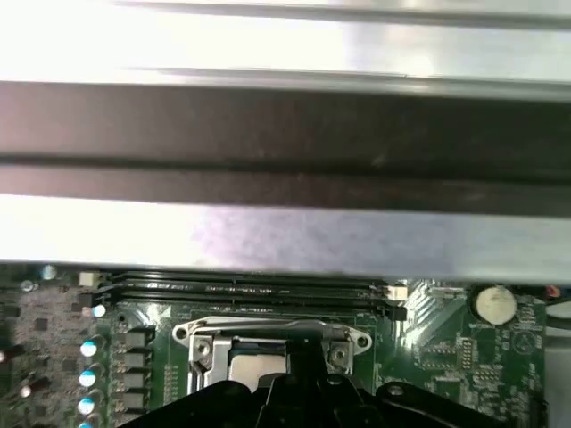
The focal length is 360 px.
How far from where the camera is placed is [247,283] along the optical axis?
17.6 cm

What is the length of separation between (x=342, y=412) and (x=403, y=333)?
9.9 cm

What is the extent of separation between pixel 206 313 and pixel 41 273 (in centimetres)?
8.7

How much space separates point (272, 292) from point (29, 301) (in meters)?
0.128

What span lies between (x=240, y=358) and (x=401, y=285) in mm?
88

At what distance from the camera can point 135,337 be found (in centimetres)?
17.7

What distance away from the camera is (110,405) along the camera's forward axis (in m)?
0.183

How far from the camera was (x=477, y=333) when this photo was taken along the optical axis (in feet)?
0.600

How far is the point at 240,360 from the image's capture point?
175 mm

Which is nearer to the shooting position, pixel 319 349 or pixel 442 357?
pixel 319 349

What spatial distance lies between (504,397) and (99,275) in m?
0.216

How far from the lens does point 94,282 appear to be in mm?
168

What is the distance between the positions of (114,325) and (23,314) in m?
0.049

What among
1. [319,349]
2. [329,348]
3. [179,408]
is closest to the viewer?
[179,408]

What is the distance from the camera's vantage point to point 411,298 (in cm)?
18.3

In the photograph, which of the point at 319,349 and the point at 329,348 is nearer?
the point at 319,349

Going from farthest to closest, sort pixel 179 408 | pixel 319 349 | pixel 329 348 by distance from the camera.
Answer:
pixel 329 348
pixel 319 349
pixel 179 408

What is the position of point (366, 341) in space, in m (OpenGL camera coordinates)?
(0.043, -0.064, -0.184)

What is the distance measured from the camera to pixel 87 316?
18.4 centimetres

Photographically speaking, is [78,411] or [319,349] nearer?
[319,349]

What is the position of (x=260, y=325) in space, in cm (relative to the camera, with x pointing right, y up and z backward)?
(-1.2, -5.5, -18.1)

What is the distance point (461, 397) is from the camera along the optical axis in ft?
0.598

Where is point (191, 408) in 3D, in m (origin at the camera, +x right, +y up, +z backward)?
(-0.026, -0.053, -0.098)
